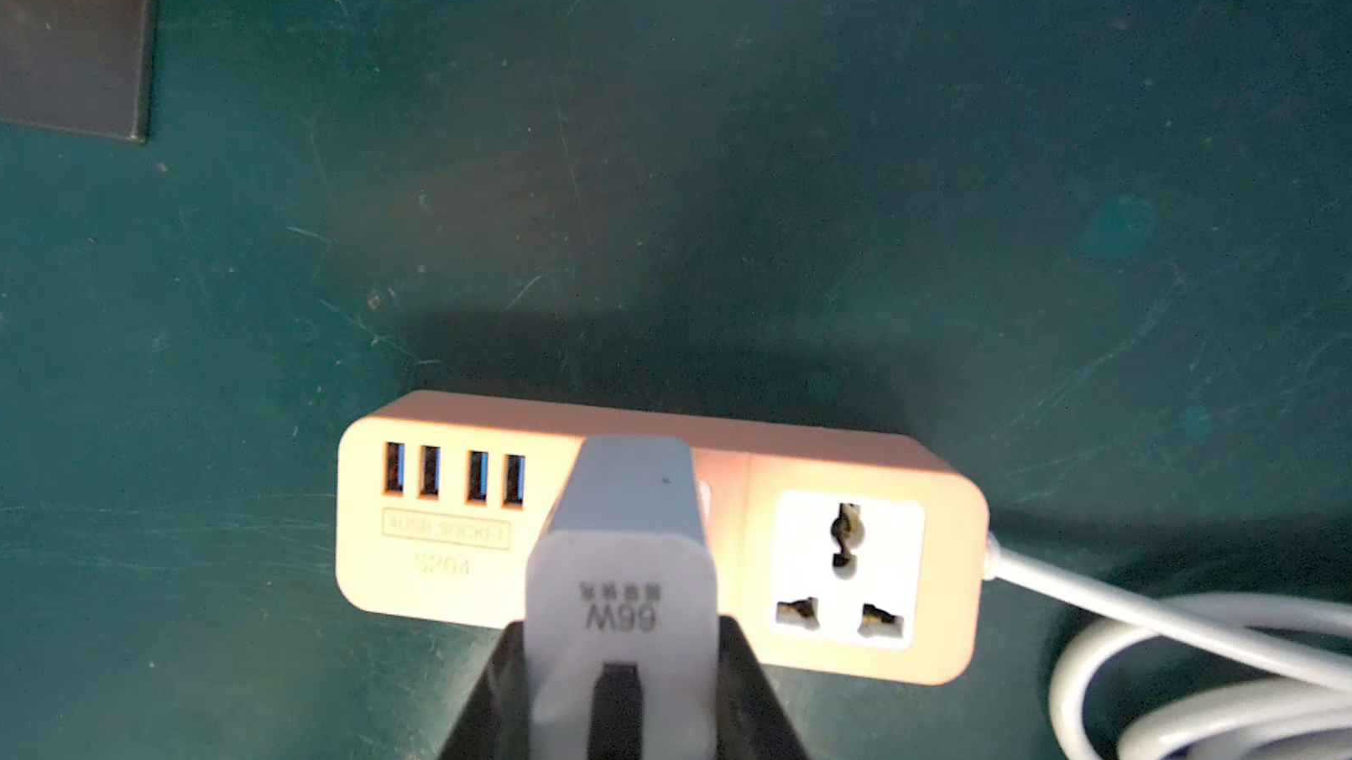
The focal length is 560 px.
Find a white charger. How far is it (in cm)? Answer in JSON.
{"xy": [622, 615], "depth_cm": 7.6}
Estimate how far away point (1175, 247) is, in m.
0.147
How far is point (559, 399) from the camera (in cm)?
16.5
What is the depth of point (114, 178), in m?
0.172
